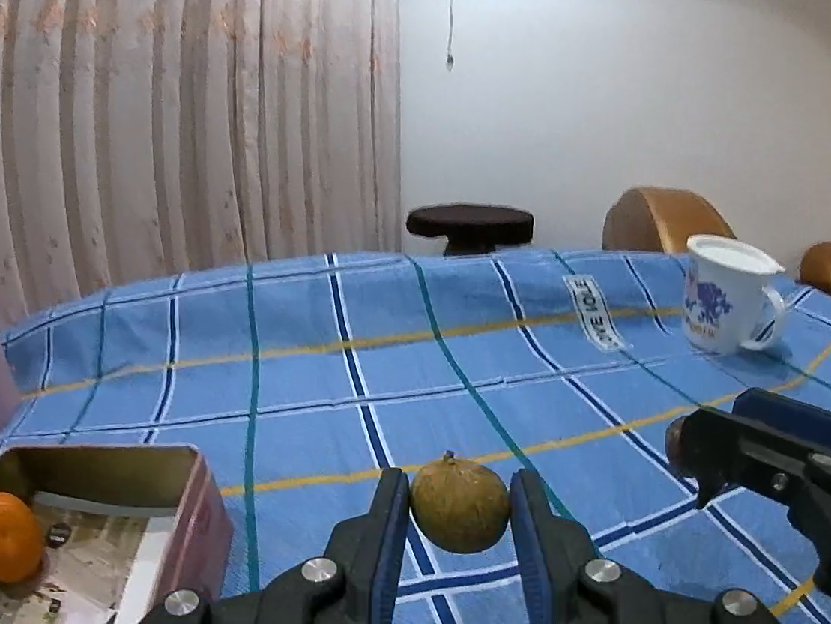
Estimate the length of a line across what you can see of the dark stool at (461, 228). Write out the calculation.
Physical size ≈ 57.8 cm
Endpoints: (410, 232), (533, 224)
Apparent size = √((533 − 410)² + (232 − 224)²) = 123 px
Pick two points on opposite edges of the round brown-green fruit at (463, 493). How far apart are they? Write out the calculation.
Physical size ≈ 2.5 cm
Endpoints: (440, 548), (477, 463)
Apparent size = √((477 − 440)² + (548 − 463)²) = 93 px
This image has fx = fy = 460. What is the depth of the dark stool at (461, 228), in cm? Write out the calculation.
Distance from the camera = focal length × physical size ÷ apparent size = 460 × 57.8 ÷ 123 = 216.2 cm
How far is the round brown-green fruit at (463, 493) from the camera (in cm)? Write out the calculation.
Distance from the camera = focal length × physical size ÷ apparent size = 460 × 2.5 ÷ 93 = 12.4 cm
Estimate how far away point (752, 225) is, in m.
2.168
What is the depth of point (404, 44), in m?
2.171
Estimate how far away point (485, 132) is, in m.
2.358
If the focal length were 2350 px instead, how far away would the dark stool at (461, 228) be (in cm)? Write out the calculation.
Distance from the camera = focal length × physical size ÷ apparent size = 2350 × 57.8 ÷ 123 = 1104.3 cm
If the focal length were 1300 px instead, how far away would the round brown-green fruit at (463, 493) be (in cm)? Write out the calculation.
Distance from the camera = focal length × physical size ÷ apparent size = 1300 × 2.5 ÷ 93 = 34.9 cm
